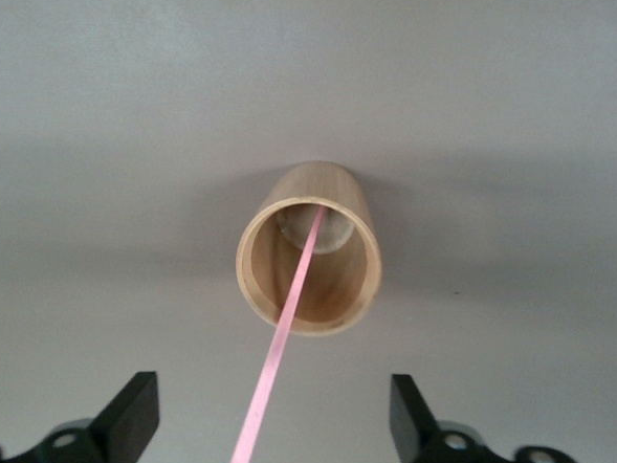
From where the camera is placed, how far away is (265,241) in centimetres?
28.9

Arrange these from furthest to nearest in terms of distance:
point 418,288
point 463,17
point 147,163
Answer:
1. point 418,288
2. point 147,163
3. point 463,17

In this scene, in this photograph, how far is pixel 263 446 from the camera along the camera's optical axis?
425 millimetres

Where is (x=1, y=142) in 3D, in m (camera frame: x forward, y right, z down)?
(0.335, -0.257, -0.074)

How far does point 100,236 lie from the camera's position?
358 millimetres

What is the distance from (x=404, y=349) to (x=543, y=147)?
20.8cm

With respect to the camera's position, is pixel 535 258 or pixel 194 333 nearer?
pixel 535 258

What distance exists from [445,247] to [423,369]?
12.4cm

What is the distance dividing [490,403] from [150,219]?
365 millimetres

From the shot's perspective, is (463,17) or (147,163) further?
(147,163)

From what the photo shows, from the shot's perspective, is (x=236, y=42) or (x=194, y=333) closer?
(x=236, y=42)

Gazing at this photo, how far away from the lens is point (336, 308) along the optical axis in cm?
24.4

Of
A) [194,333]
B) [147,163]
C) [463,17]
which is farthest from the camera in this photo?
[194,333]

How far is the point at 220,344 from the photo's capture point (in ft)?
1.27

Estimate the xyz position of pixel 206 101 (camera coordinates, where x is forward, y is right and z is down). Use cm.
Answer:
(31.6, -7.9, -10.2)

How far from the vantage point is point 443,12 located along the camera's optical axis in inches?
11.34

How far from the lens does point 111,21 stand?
0.988ft

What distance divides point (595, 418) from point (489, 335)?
0.477 feet

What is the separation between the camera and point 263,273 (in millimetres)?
258

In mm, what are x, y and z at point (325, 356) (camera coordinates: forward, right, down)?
(385, 16, 120)

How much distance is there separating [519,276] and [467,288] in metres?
0.04

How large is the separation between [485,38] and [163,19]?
23.5cm

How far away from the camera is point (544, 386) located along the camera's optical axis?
1.255 feet
